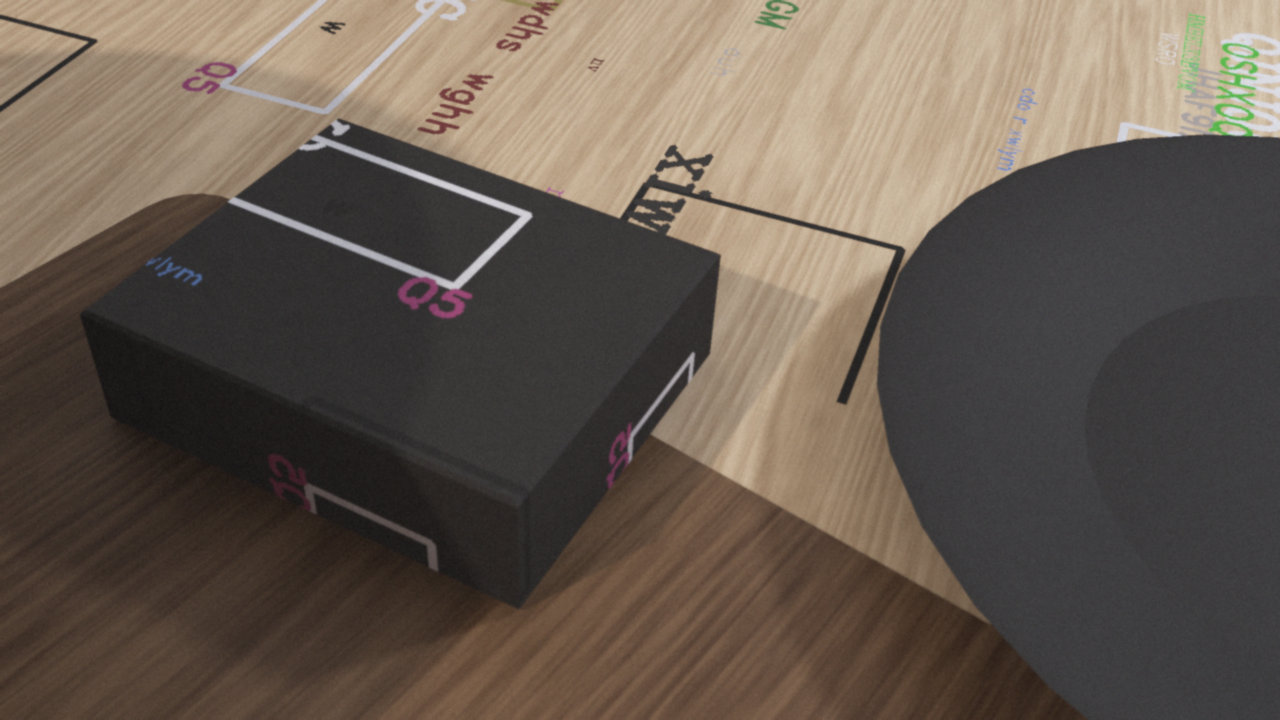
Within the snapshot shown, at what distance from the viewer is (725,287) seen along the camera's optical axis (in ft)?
0.957

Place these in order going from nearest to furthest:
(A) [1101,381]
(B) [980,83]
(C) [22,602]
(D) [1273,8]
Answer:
(C) [22,602] < (A) [1101,381] < (B) [980,83] < (D) [1273,8]

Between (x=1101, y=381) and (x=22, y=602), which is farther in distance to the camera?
(x=1101, y=381)

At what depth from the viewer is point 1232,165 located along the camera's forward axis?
0.306 metres

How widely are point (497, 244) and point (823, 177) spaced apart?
3.97 inches

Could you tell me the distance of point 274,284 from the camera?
243 millimetres

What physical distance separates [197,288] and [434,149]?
3.78 inches

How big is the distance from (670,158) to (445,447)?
0.435 ft

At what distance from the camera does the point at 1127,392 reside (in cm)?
26.6

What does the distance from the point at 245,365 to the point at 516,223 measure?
59mm

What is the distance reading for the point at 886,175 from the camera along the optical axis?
0.326 m

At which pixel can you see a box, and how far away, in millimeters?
[411,350], 232 millimeters

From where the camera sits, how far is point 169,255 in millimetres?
248

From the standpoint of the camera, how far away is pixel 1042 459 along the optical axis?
245mm

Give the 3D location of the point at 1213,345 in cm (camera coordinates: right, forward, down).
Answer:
(11.7, 27.8, -0.3)

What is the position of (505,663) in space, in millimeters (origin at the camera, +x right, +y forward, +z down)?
(-21, 218, 48)

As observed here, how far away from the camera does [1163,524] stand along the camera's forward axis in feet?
0.792

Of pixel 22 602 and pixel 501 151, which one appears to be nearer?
pixel 22 602
